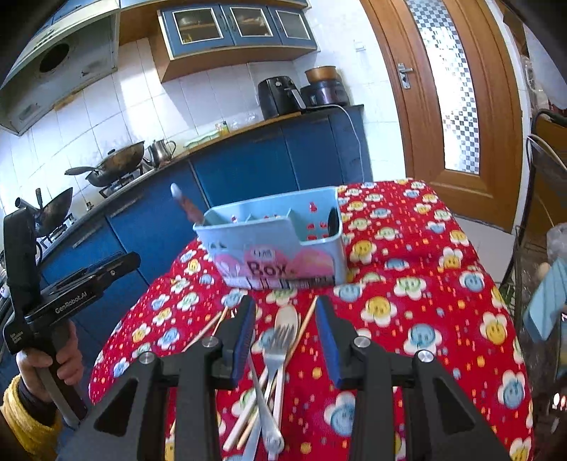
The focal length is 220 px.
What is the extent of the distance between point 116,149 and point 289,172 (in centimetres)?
99.5

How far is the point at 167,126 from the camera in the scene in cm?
100.3

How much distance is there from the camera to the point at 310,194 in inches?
10.57

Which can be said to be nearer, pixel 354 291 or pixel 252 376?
pixel 252 376

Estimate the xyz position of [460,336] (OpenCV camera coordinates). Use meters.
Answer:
(0.173, 0.089, 0.147)

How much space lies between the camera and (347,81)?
3.911 ft

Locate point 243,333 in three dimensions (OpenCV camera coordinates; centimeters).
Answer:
(-1.7, 3.6, 8.4)

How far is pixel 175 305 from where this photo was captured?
0.32 meters

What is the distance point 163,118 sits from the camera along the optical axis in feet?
3.20

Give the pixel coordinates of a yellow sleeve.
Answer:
[21,418]

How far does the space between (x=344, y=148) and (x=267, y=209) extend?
1205mm

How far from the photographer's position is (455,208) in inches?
44.50

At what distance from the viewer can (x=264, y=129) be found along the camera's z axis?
882 millimetres

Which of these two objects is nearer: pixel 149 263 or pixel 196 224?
pixel 196 224

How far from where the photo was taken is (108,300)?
2.066ft

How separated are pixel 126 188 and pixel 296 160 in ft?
2.62

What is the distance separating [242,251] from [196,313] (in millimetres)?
124

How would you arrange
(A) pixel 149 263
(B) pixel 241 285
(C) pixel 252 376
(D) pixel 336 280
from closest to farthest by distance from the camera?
1. (C) pixel 252 376
2. (D) pixel 336 280
3. (B) pixel 241 285
4. (A) pixel 149 263
